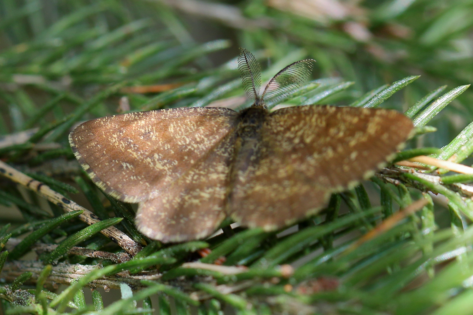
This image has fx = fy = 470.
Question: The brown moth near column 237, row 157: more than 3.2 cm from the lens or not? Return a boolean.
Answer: true

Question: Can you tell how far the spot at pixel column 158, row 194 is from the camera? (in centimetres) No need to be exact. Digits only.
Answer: 4

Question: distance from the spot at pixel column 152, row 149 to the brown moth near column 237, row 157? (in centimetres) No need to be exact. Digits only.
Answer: 1

